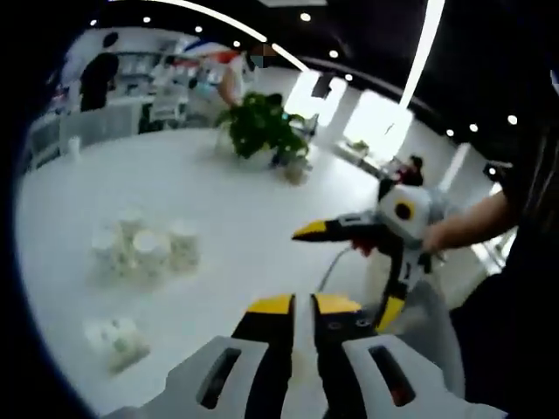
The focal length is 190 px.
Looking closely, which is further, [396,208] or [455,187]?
[455,187]

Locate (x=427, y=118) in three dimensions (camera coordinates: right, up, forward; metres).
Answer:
(3.465, 2.594, 3.595)

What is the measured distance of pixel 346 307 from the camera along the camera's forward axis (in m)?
0.087

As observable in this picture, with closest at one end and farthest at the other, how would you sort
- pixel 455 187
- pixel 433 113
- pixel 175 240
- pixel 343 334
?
pixel 343 334 → pixel 175 240 → pixel 433 113 → pixel 455 187

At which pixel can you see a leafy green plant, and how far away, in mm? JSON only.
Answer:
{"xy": [262, 127], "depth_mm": 597}

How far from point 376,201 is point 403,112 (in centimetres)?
449.5

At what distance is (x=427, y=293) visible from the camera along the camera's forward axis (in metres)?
0.264

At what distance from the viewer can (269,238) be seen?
17.64 inches

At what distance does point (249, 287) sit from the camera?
314mm

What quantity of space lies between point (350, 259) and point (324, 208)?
10.32 inches

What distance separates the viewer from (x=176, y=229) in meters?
0.246

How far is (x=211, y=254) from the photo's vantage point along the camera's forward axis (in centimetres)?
33.7

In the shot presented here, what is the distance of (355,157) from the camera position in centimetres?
303.3

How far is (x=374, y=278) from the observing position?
0.468 m

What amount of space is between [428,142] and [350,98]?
2469 mm

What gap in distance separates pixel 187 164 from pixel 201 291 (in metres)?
0.512

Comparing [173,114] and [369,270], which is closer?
[369,270]

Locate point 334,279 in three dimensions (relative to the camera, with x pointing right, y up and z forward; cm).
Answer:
(8.6, -15.2, 41.3)
